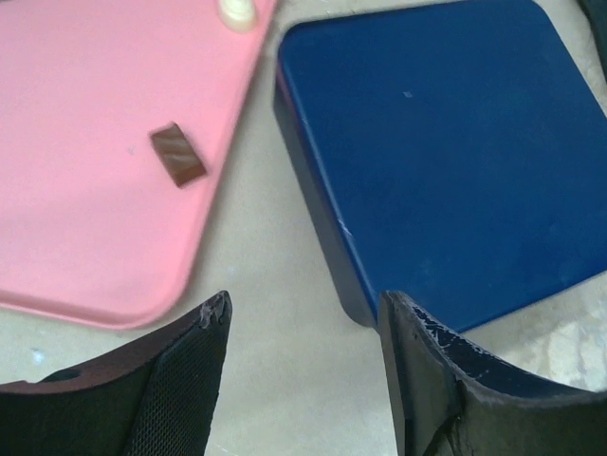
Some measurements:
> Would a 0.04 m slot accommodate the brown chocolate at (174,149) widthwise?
Yes.
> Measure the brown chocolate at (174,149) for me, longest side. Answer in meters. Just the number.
0.036
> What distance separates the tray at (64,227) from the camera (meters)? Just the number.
0.236
